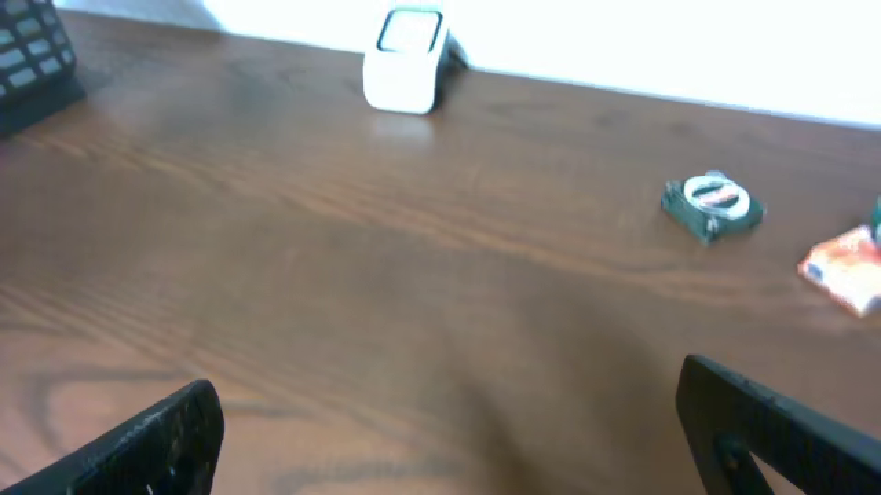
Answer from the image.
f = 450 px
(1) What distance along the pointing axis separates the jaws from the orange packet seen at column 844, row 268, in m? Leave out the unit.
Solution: 0.240
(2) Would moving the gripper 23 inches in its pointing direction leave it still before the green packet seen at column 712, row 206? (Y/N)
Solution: N
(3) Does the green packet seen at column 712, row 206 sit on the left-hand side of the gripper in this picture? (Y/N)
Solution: N
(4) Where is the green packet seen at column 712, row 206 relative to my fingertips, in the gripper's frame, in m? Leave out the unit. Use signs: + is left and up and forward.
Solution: -0.248, -0.064, 0.310
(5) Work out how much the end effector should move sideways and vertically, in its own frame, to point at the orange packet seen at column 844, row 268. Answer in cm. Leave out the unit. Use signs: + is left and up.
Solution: -32.0, -9.0
